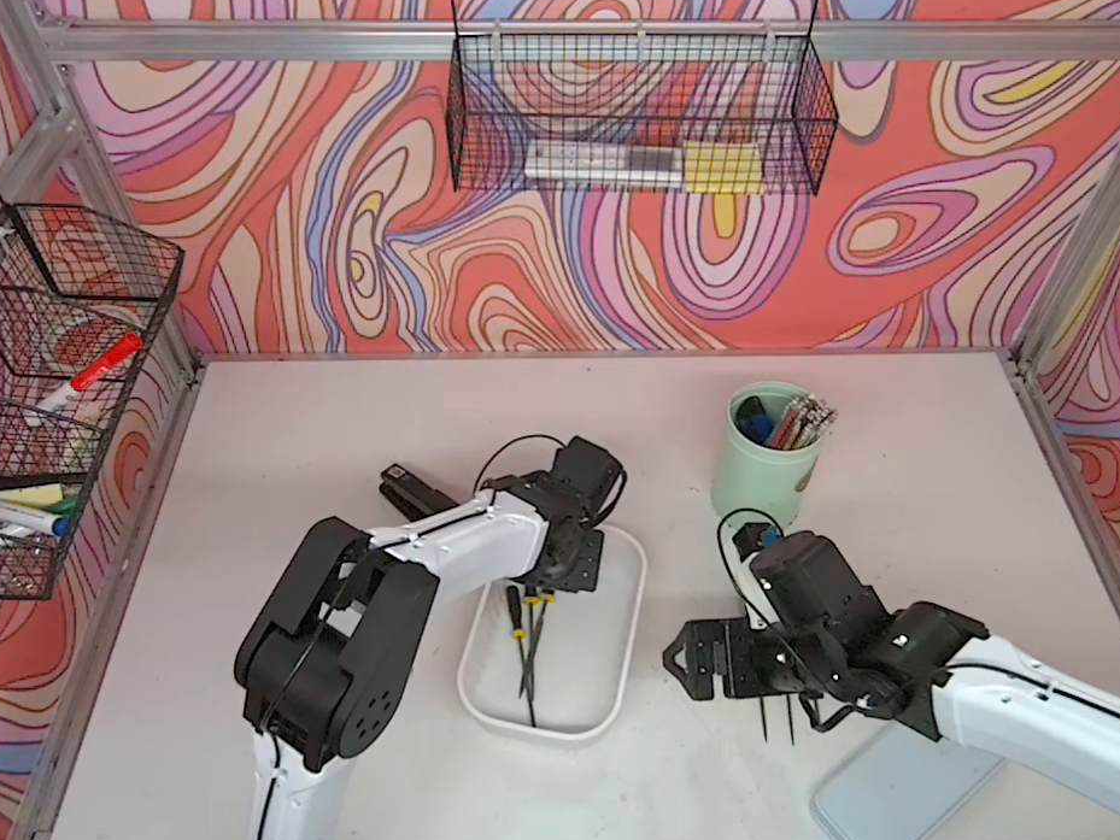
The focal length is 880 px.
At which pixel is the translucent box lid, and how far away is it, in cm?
(881, 804), 82.8 cm
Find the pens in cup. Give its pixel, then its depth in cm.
(807, 416), 91.8 cm
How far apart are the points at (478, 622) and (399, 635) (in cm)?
37.2
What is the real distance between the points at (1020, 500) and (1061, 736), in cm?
63.5
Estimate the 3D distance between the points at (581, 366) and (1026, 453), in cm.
59.0
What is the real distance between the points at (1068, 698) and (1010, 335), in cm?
86.6
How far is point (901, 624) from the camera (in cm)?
62.8
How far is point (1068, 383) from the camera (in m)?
1.194
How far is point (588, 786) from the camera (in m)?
0.873
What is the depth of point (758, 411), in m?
0.998
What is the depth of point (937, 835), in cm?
82.1
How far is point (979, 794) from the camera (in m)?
0.841
